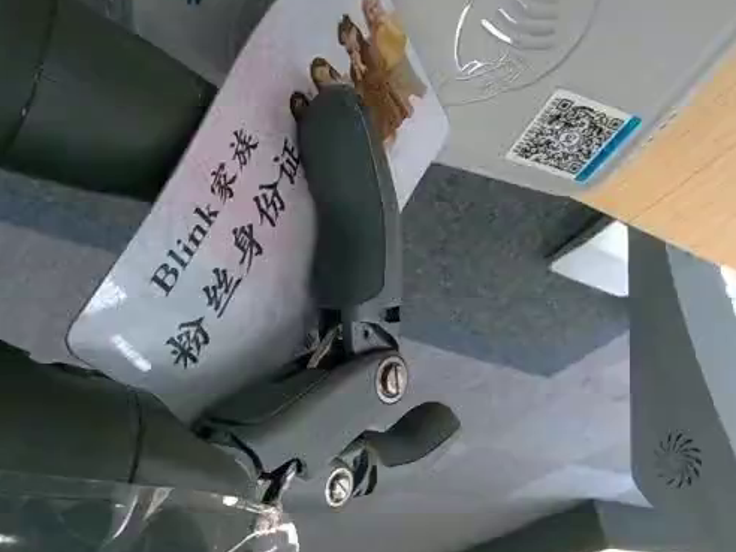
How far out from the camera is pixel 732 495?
3.490 ft

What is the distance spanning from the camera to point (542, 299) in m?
1.546

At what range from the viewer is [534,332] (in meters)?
1.660

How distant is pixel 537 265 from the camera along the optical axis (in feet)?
4.733

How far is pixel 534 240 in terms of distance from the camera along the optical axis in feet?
4.511

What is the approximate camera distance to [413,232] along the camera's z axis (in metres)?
1.332
